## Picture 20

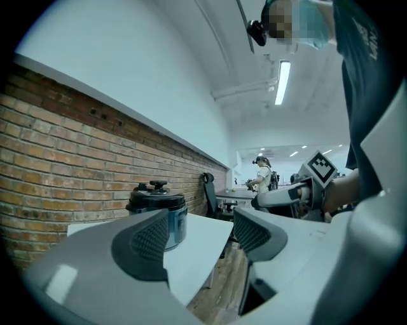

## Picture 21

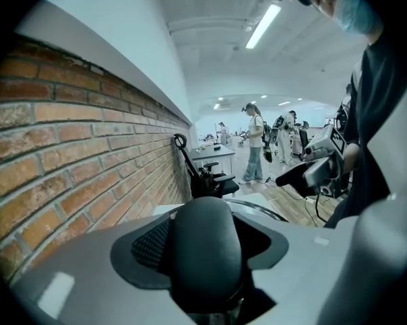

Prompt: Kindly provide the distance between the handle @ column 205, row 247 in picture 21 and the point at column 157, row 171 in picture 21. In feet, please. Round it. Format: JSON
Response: {"answer_ft": 2}

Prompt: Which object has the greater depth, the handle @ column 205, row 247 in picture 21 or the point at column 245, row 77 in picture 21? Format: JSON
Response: {"answer": "point at column 245, row 77 in picture 21"}

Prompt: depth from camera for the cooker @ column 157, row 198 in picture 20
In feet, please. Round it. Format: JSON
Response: {"answer_ft": 1}

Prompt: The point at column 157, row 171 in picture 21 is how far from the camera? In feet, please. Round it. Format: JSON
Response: {"answer_ft": 2}

